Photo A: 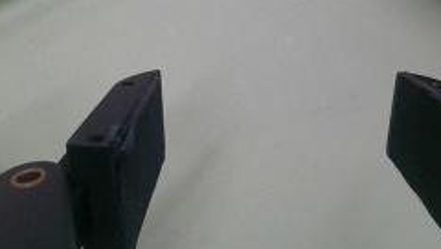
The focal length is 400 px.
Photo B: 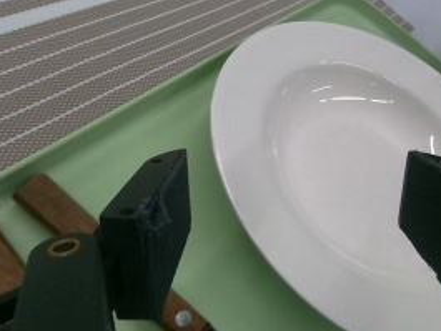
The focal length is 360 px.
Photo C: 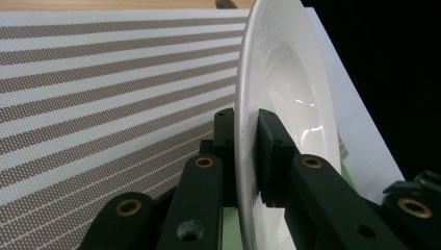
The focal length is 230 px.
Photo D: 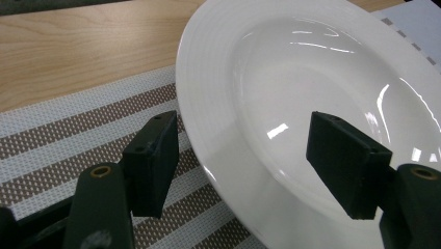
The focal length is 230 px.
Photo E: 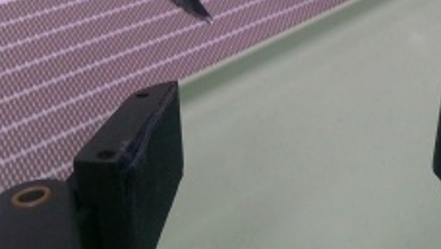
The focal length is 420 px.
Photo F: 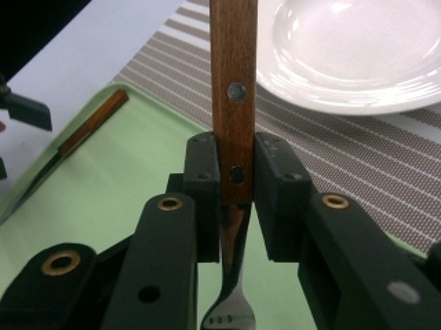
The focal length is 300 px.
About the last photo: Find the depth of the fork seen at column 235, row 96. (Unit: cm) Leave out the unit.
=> 8.8
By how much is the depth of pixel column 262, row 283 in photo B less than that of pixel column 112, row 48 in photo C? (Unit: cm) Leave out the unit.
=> 5.5
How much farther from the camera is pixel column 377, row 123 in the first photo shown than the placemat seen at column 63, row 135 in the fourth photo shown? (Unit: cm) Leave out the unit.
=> 8.7
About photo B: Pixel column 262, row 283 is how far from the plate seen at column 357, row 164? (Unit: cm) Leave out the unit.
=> 10.9
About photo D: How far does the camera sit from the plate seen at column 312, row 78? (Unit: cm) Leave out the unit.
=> 17.7
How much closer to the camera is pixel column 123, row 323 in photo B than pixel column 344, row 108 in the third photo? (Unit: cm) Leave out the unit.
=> 29.7
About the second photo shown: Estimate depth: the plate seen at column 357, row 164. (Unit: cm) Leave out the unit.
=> 23.3
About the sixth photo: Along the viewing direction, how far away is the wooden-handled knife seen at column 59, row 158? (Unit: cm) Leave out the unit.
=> 32.3
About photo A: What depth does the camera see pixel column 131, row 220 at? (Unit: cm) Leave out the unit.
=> 8.0
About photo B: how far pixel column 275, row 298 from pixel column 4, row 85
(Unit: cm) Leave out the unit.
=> 17.4
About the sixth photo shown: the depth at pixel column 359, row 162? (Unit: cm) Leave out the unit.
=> 22.2
